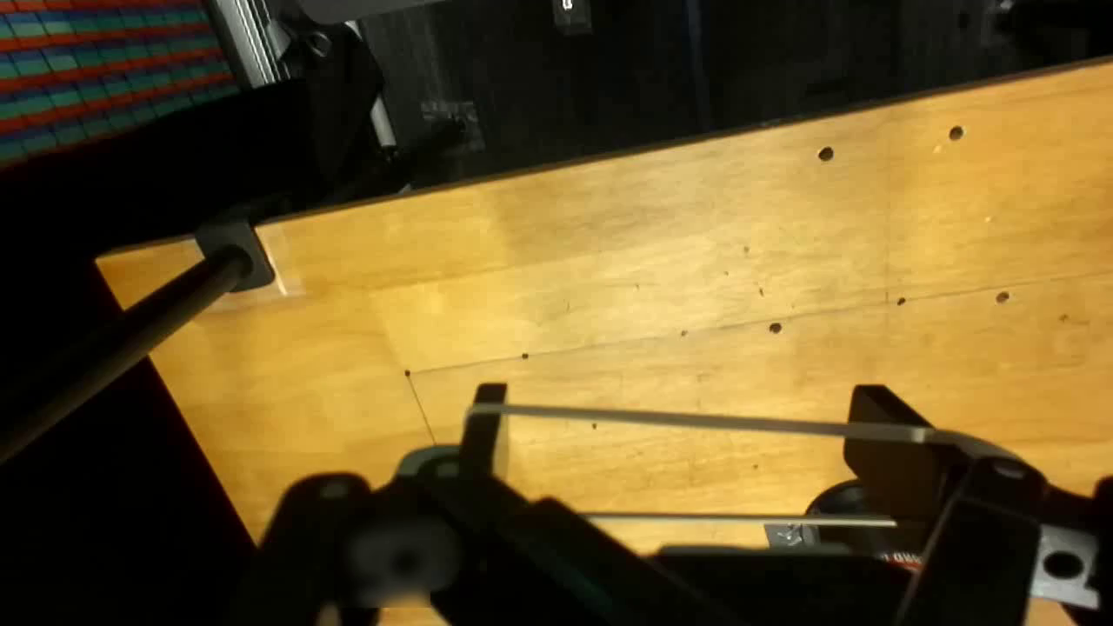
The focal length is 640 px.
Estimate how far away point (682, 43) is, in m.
1.224
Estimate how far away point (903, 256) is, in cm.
45.6
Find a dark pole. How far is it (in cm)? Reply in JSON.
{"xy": [79, 372], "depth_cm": 35.2}
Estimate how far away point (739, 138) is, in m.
0.428
